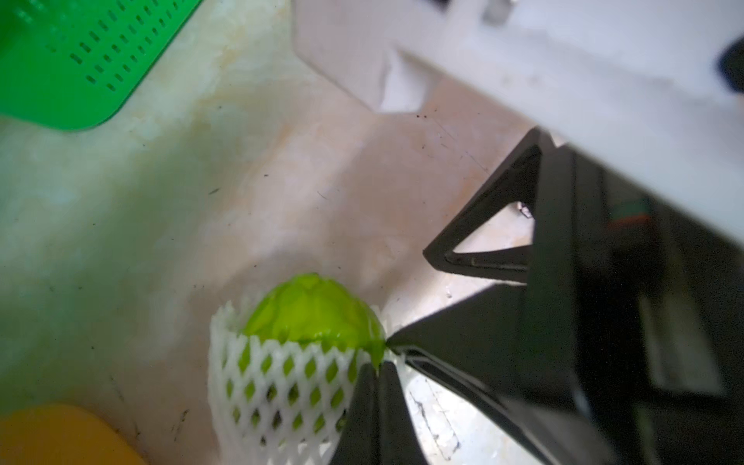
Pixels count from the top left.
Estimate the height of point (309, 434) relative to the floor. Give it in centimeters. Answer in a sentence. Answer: It's 5.9cm up.
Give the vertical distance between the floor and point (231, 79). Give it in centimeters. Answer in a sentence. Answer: Its height is 0.0cm.
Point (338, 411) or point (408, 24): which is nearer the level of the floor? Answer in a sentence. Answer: It's point (338, 411).
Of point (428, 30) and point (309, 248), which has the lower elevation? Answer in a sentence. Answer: It's point (309, 248).
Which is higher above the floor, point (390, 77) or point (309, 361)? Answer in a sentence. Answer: Point (390, 77) is higher.
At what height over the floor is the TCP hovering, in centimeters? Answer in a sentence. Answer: I'd estimate 6.9cm.
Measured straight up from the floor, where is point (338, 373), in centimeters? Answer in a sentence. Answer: Its height is 6.3cm.
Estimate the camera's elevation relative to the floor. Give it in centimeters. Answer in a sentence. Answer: It's 17.1cm up.
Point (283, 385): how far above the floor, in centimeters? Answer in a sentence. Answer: Its height is 6.3cm.
